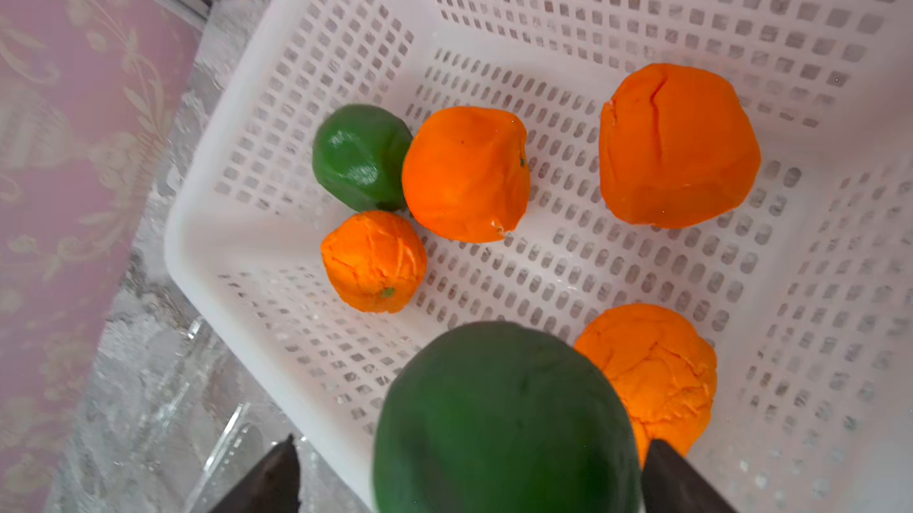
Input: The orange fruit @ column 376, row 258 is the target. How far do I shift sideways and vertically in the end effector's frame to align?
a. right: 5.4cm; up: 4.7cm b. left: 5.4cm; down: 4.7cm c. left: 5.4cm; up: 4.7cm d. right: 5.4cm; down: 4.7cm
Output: b. left: 5.4cm; down: 4.7cm
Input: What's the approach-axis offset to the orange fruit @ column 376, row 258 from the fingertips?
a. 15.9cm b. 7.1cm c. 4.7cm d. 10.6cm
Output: a. 15.9cm
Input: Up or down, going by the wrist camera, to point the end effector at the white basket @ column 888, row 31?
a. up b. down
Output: a. up
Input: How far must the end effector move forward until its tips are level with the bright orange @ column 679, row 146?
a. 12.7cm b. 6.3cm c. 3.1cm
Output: a. 12.7cm
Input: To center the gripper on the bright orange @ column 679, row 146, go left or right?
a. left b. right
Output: b. right
